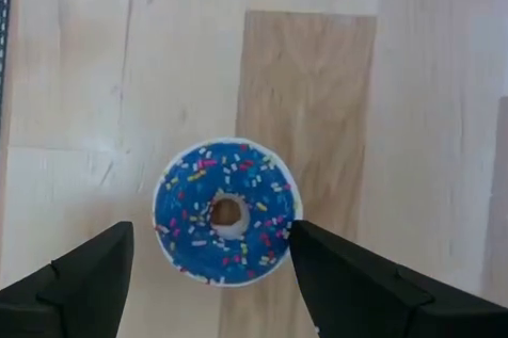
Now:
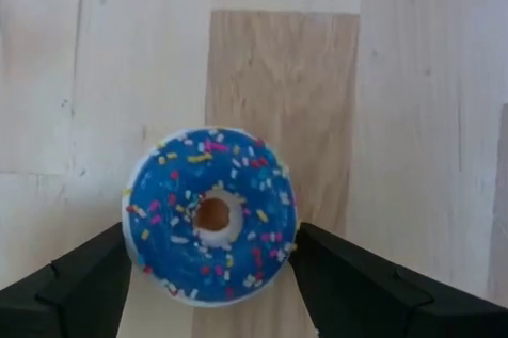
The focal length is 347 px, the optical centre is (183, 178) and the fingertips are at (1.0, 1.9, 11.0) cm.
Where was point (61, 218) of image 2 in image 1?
[108, 191]
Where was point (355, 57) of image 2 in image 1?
[372, 53]
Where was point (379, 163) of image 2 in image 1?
[390, 149]
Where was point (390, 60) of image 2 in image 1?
[401, 56]
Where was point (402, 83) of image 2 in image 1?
[412, 77]
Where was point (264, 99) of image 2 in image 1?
[289, 89]
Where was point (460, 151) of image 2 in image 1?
[462, 138]
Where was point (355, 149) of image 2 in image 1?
[369, 135]
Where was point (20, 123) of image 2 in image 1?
[75, 106]
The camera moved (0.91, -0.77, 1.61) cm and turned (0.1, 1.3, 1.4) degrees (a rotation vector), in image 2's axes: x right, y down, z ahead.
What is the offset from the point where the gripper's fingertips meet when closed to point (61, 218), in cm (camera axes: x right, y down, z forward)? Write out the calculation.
Same point in image 1: (108, 191)
Lens distortion: small
Without the rotation = (108, 191) rotated by (-0.1, -1.3, -1.4) degrees = (100, 194)
Disparity in x = 100 − 61 = 39 px
Pixels from centre = 100 − 183 = -83 px
Depth = (focal length × move right − pixels from centre × move ahead) / disparity = (347 × 0.91 − (-83) × 1.61) / 39 = (315.77 − (-133.63)) / 39 = 449.4 / 39 = 11.5 cm
Right of the camera = (x − centre x) × depth / focal length = (61 − 183) × 11.5 / 347 = -4.0 cm
Down from the camera = (y − centre y) × depth / focal length = (218 − 178) × 11.5 / 347 = 1.3 cm
From the fingertips = (right, down, depth) − fingertips = (-4.0, 1.3, 11.5) − (1.0, 1.9, 11.0) = (-5.0, -0.6, 0.5) cm
Between the fingers? no
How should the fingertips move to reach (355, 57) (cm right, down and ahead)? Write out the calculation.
Same point in image 1: (372, 53)
Lens distortion: small
Without the rotation = (372, 53) rotated by (-0.1, -1.3, -1.4) degrees = (359, 51)
Disparity in y = 51 − 57 = -6 px, too small to triangulate
Estimated depth ≈ 10.4 cm
Right of the camera = (x − centre x) × depth / focal length = (355 − 183) × 10.4 / 347 = 5.2 cm
Down from the camera = (y − centre y) × depth / focal length = (57 − 178) × 10.4 / 347 = -3.6 cm
From the fingertips = (right, down, depth) − fingertips = (5.2, -3.6, 10.4) − (1.0, 1.9, 11.0) = (4.2, -5.5, -0.6) cm
Between the fingers? no
